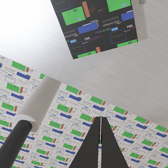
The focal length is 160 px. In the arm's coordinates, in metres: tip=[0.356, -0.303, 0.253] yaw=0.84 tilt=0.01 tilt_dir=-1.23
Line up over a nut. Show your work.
Nut: pixel (143, 3)
Spot straight below the gripper: (104, 41)
Offset right in the picture ≈ 0.084 m
Offset up in the picture ≈ 0.079 m
Picture right, in the arm's axes = (cos(yaw), sin(yaw)) = (cos(0.84), sin(0.84)) = (0.667, 0.745)
Picture up, in the arm's axes = (-sin(yaw), cos(yaw)) = (-0.745, 0.667)
Move = offset right × picture right + offset up × picture up = 0.084 × (0.667, 0.745) + 0.079 × (-0.745, 0.667) = (-0.003, 0.115) m
New position = tip + move = (0.356, -0.303) + (-0.003, 0.115) = (0.353, -0.188) m
Length of the move = √((-0.003)² + 0.115²) = 0.115 m
Lined up to begin with (within 0.02 m)? 0.115 ≥ 0.02, so no
